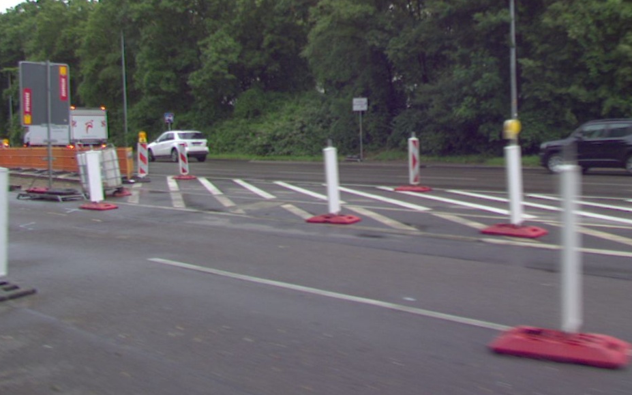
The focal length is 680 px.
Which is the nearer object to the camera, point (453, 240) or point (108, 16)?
point (453, 240)

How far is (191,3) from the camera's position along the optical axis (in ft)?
148

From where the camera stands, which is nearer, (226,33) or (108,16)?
(226,33)

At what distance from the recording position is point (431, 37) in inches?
1172

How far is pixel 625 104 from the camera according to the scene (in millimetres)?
23420

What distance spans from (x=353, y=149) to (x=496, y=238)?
84.5ft

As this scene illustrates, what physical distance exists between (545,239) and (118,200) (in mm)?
12489

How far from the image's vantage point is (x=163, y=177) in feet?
78.3

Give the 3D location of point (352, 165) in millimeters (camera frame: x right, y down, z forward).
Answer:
(1764, -1523, 32867)

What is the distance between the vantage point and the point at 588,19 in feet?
76.7

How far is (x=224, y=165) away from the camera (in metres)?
40.8

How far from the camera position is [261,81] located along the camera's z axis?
48.0 m

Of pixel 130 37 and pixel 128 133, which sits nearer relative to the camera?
pixel 130 37

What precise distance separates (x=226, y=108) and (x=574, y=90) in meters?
29.8

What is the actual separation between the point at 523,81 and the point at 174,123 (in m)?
26.6

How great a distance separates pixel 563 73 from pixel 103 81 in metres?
42.5

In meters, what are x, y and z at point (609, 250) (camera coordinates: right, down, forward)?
(3.71, 0.66, 8.35)

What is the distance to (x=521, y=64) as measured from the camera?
87.5 ft

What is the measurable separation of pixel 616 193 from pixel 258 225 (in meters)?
7.90

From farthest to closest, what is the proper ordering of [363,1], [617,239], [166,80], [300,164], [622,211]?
1. [166,80]
2. [363,1]
3. [300,164]
4. [622,211]
5. [617,239]

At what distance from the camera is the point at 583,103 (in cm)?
2382

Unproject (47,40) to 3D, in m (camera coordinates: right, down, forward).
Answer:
(-25.93, -14.88, 67.73)

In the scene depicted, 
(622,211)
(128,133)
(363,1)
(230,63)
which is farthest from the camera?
(128,133)
